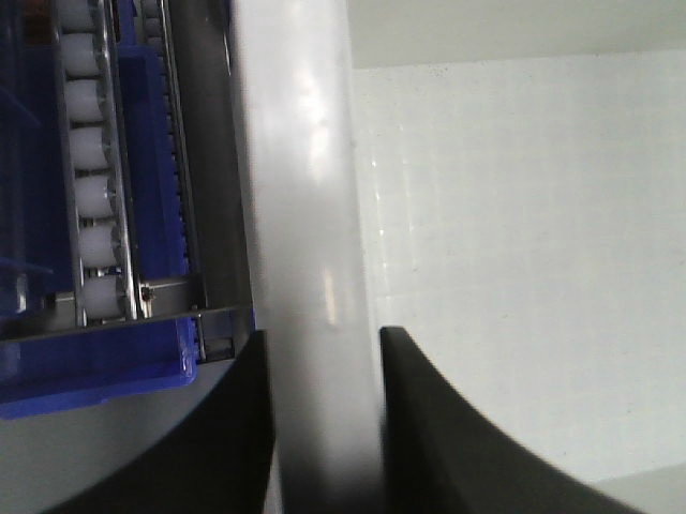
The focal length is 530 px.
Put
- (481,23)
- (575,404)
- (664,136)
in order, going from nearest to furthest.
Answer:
(481,23) → (575,404) → (664,136)

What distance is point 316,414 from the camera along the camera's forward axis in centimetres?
8.1

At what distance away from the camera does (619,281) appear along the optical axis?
31.5cm

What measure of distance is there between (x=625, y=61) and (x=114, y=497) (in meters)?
0.361

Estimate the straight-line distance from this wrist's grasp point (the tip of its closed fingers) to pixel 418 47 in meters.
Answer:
0.197

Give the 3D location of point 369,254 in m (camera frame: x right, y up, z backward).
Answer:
(0.025, -0.012, -0.328)

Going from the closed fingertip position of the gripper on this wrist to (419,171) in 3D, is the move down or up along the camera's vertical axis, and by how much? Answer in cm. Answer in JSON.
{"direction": "up", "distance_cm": 6.6}

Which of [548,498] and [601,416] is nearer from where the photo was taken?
[548,498]

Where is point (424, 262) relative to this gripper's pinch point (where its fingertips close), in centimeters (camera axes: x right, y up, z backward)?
(5.5, 1.4, -18.2)

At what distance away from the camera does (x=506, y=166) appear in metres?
0.298

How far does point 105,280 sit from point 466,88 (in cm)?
26.8

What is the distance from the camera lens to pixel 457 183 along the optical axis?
0.293m

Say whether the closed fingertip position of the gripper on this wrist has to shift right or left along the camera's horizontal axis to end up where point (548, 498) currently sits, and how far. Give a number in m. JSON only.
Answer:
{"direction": "right", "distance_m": 0.025}

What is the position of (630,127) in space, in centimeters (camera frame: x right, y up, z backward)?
(18.7, 6.7, -32.8)

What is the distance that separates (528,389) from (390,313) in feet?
0.282

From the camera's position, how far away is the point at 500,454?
71 mm

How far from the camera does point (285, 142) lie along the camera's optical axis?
0.080 metres

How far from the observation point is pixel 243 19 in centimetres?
7.9

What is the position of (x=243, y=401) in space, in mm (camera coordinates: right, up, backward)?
(-14, -27, -86)

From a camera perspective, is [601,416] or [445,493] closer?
[445,493]

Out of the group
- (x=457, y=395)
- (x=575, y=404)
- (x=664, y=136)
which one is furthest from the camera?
(x=664, y=136)

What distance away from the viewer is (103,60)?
35.6 centimetres

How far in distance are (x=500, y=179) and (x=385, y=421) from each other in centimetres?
22.4

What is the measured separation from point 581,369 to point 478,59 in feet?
0.613

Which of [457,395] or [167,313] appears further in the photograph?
[167,313]

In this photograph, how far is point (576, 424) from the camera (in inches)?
11.68

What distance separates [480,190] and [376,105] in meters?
0.076
